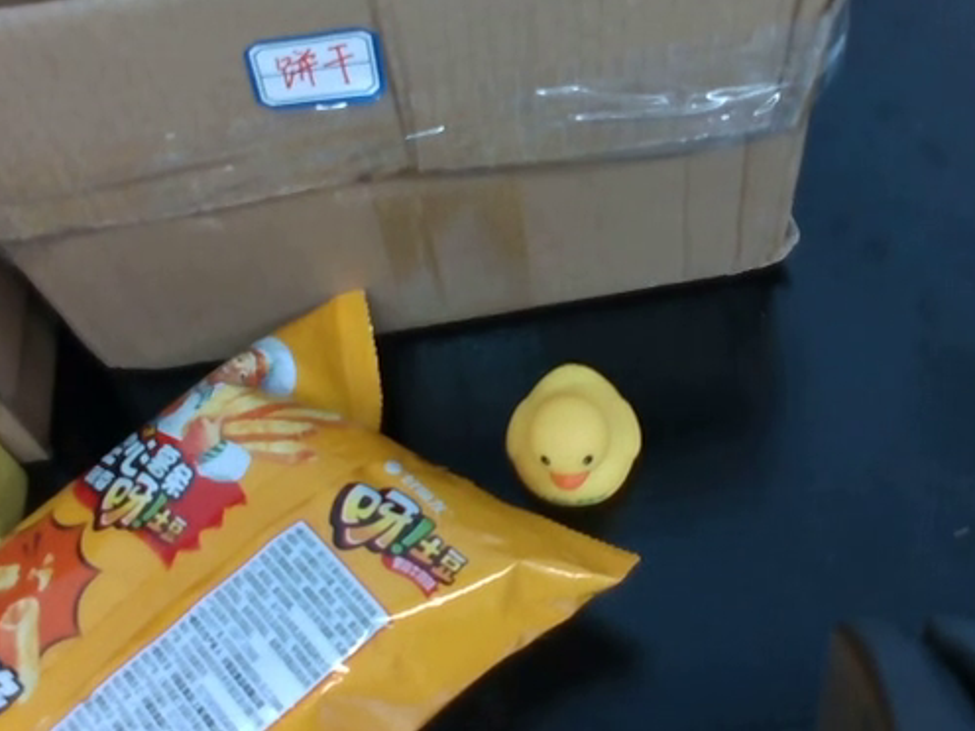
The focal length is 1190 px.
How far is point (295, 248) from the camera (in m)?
0.426
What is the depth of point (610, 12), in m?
0.339
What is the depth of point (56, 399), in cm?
49.1
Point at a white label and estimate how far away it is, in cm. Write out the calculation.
Location: (317, 71)
Endpoints: (253, 81), (379, 62)
Size in pixels = sqrt((379 - 253)^2 + (81 - 62)^2) = 127 px
True size ≈ 3.7 cm
Distance from the camera = focal length * true size / size in pixels = 1190 * 3.7 / 127 = 34.7 cm
